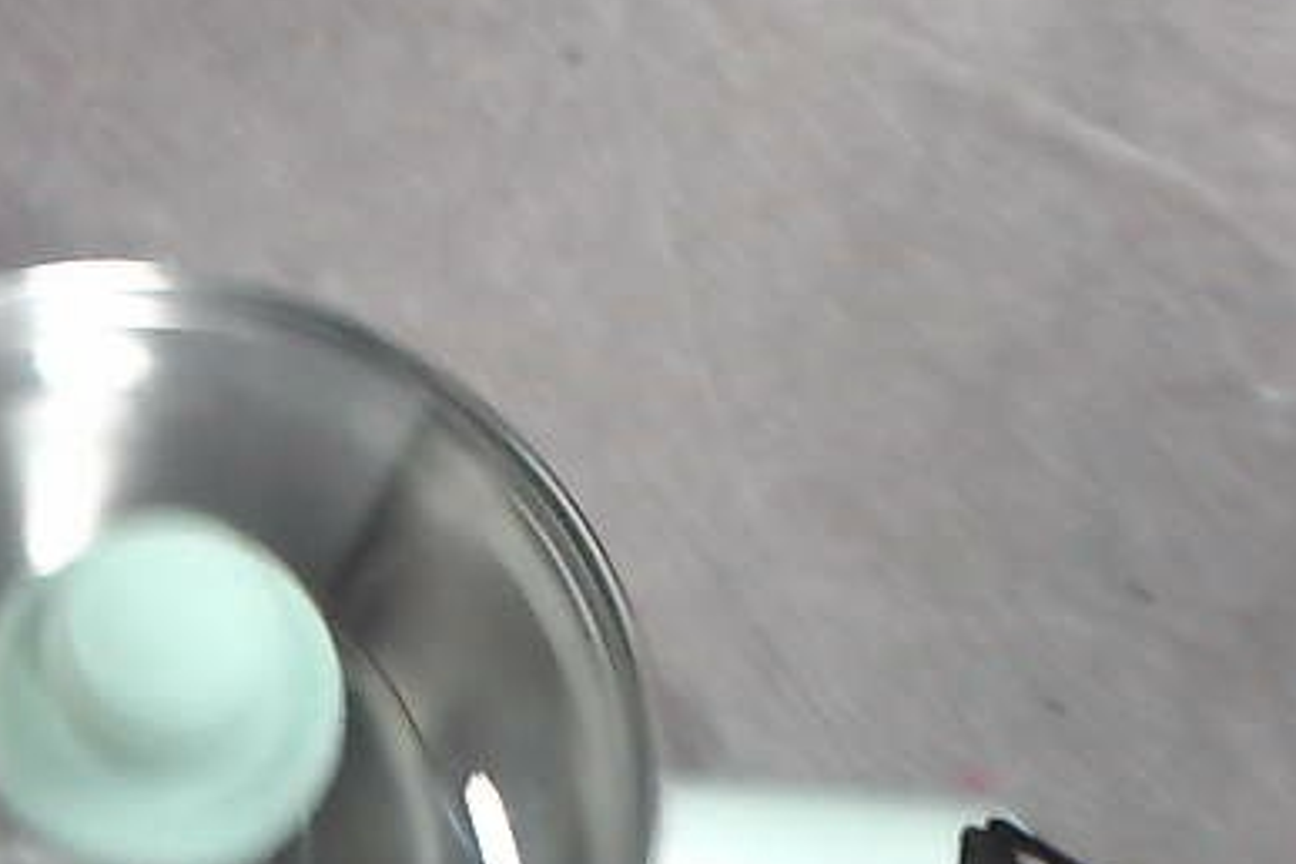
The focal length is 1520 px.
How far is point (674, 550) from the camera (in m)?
0.428
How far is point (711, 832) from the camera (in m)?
0.267
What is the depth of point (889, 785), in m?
0.410
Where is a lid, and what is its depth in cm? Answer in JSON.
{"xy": [125, 574], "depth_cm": 19.2}
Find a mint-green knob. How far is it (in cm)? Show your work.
Pixel: (155, 684)
Edge pixels: (9, 806), (317, 611)
Span in the image = √((317 − 9)² + (806 − 611)²) = 365 px
Actual span ≈ 4.7 cm
Depth = focal length × actual span / span in the image = 1520 × 4.7 / 365 = 19.6 cm
